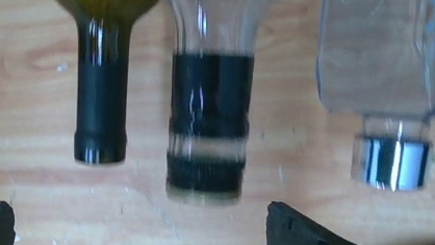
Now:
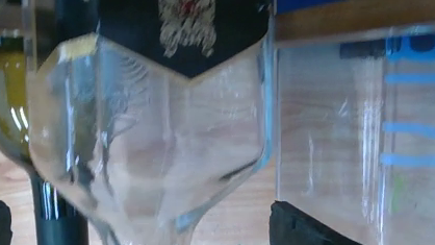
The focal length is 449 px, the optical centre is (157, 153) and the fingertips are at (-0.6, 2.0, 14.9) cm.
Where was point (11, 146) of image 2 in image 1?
out of view
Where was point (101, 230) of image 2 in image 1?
[178, 5]
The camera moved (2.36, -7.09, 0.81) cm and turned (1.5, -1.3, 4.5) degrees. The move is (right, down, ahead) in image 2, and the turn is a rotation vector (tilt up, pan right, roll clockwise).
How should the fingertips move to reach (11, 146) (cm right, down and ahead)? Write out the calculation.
Match in image 1: out of view, so can't triangulate
Depth by eye: about 22.0 cm
Right of the camera = (x - centre x) * depth / focal length = (11 - 157) * 22.0 / 449 = -7.2 cm
Down from the camera = (y - centre y) * depth / focal length = (146 - 153) * 22.0 / 449 = -0.3 cm
From the fingertips = (right, down, depth) - fingertips = (-7.2, -0.3, 22.0) - (-0.6, 2.0, 14.9) = (-6.6, -2.3, 7.1) cm
Between the fingers? no
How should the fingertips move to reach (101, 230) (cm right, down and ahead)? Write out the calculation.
Match in image 1: (178, 5)
Lens distortion: small
Without the rotation = (178, 5) rotated by (-1.5, 1.3, -4.5) degrees = (177, 16)
Parallax in y = 16 - 230 = -214 px
Pixels from centre = 16 - 153 = -137 px
Depth = (focal length * move down - pixels from centre * move ahead) / parallax = (449 * (-7.09) - (-137) * 0.81) / (-214) = (-3183.41 - (-110.97)) / (-214) = -3072.44 / (-214) = 14.4 cm
Right of the camera = (x - centre x) * depth / focal length = (101 - 157) * 14.4 / 449 = -1.8 cm
Down from the camera = (y - centre y) * depth / focal length = (230 - 153) * 14.4 / 449 = 2.5 cm
From the fingertips = (right, down, depth) - fingertips = (-1.8, 2.5, 14.4) - (-0.6, 2.0, 14.9) = (-1.2, 0.5, -0.5) cm
Between the fingers? yes
